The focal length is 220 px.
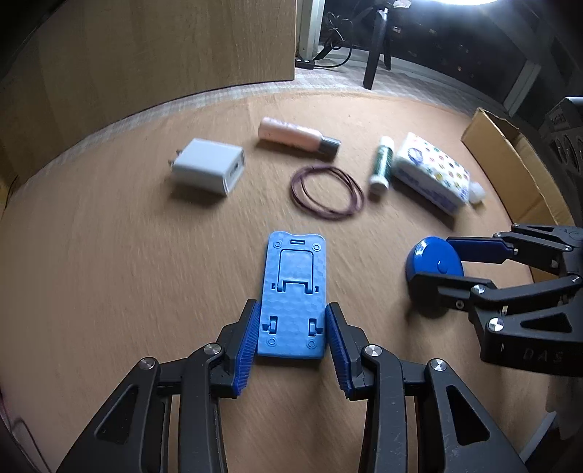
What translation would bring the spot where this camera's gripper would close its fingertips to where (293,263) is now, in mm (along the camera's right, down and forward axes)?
(0, -25, 3)

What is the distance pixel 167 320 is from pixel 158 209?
8.7cm

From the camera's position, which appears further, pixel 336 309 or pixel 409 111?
pixel 409 111

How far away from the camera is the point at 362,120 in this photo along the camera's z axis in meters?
0.217

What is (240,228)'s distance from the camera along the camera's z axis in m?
0.149

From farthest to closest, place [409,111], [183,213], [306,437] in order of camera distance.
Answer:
[409,111] > [183,213] > [306,437]

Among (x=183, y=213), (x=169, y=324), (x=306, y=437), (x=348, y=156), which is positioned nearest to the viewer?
(x=306, y=437)

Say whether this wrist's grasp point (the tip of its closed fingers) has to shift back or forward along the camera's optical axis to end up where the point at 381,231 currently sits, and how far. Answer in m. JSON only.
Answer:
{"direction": "forward", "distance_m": 0.025}

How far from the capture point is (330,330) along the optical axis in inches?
4.19

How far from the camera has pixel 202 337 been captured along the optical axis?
11.7 centimetres

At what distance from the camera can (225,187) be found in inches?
5.88

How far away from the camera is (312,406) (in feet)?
0.343

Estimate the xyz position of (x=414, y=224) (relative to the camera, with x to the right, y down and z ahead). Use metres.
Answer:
(0.098, -0.018, 0.161)

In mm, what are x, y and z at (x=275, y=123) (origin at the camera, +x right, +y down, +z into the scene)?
(-16, -106, 171)

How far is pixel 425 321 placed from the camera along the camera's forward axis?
0.424ft

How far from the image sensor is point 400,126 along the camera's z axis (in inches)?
8.74

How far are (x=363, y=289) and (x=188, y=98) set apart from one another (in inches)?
12.25

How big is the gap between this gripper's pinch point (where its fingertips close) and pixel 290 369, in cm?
3.9

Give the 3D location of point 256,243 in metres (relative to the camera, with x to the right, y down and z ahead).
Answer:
(-0.024, -0.002, 0.145)

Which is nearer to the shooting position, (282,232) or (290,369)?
(290,369)

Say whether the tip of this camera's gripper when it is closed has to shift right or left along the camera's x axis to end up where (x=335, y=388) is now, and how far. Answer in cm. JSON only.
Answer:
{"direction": "right", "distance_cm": 2.4}

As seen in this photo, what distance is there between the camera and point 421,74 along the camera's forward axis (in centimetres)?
36.4

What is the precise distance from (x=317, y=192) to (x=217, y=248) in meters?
0.084

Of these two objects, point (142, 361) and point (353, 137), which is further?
point (353, 137)

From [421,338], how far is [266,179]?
0.163m

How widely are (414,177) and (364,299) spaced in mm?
113

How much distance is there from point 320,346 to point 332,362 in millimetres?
16
